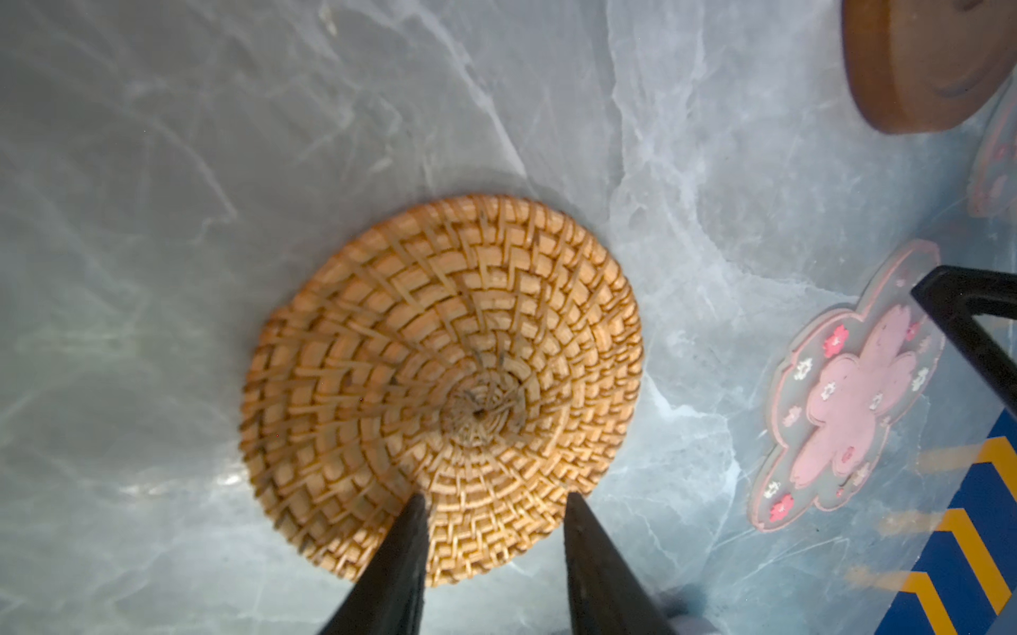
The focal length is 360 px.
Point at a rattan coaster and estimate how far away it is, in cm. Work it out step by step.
Position in the image: (440, 384)
Edges: (288, 541), (599, 243)
Apparent size = sqrt((599 - 288)^2 + (541 - 243)^2) = 431 px
True size: about 10.4 cm
Depth = focal length * true size / apparent size = 360 * 10.4 / 431 = 8.7 cm
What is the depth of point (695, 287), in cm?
12.1
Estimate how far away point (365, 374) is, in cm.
8.1
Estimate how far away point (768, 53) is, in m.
0.104
